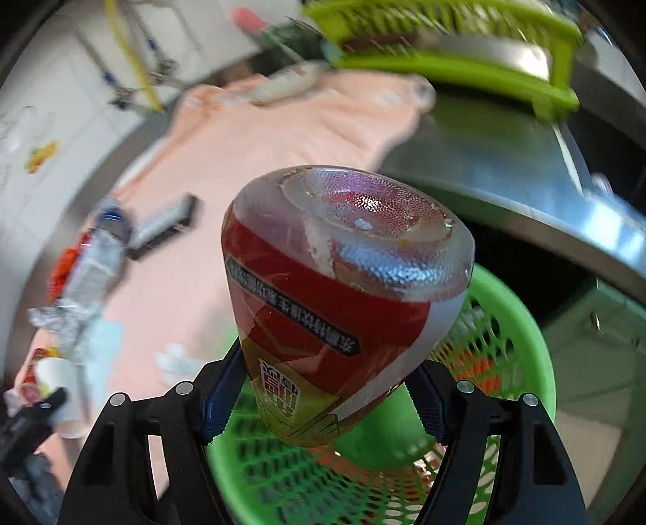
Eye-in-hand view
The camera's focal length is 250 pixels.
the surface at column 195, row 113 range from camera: 48.2 centimetres
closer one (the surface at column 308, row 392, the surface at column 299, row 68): the surface at column 308, row 392
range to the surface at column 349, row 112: 28.6 centimetres
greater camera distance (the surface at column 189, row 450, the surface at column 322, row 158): the surface at column 322, row 158
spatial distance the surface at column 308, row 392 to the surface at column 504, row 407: 7.1 centimetres
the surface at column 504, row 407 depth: 6.1 centimetres
